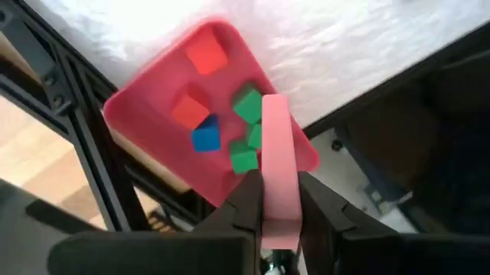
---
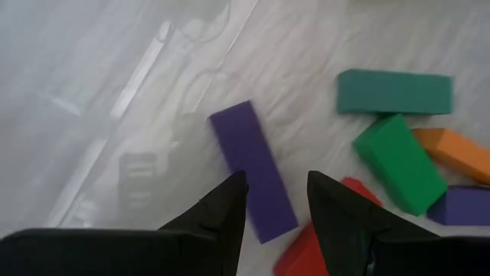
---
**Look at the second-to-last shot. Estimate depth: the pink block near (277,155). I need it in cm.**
10.3

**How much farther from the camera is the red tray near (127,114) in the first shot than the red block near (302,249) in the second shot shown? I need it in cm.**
9.3

